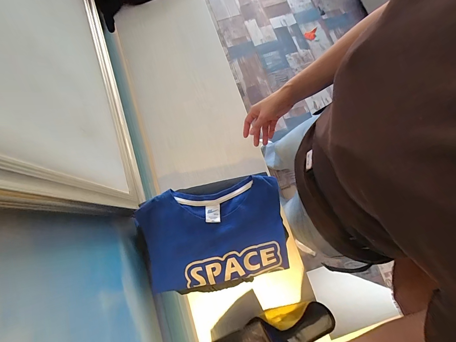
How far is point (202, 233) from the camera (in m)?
0.455
